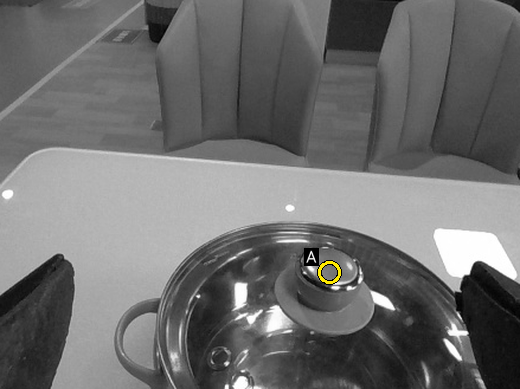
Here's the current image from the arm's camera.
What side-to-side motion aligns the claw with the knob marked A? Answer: 65 mm to the right, more or less.
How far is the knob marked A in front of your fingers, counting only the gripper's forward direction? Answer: Still 168 mm.
